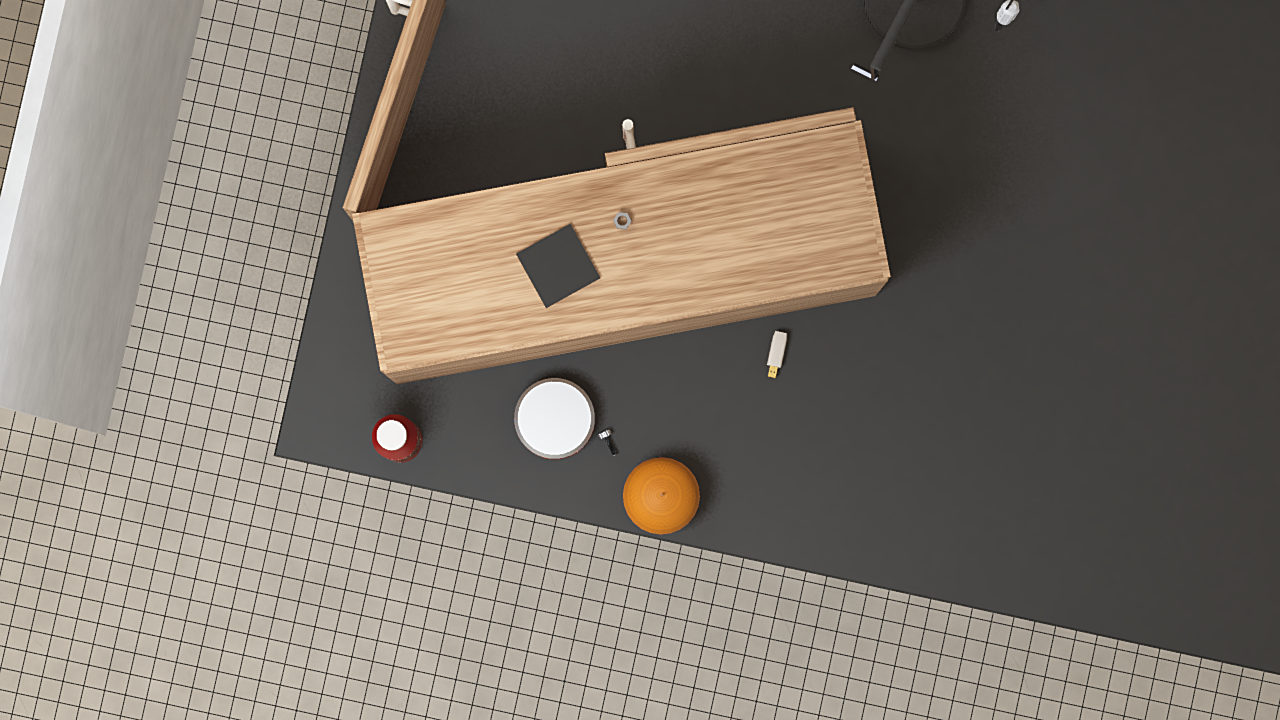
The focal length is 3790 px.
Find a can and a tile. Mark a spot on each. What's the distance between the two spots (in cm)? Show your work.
Can: pixel (554, 418), depth ≈ 398.6 cm
Tile: pixel (558, 266), depth ≈ 382.2 cm
Offset across the image ≈ 15.6 cm
Depth offset = 398.6 − 382.2 = 16.4 cm
Total distance = √(offset across the image² + depth offset²) = √(15.6² + 16.4²) = 22.6 cm
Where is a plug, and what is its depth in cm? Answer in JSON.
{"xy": [776, 352], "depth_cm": 401.3}
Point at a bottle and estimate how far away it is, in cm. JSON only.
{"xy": [397, 438], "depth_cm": 387.1}
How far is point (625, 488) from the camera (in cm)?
396.8
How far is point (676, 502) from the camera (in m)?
3.94
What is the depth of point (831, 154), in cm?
383.4
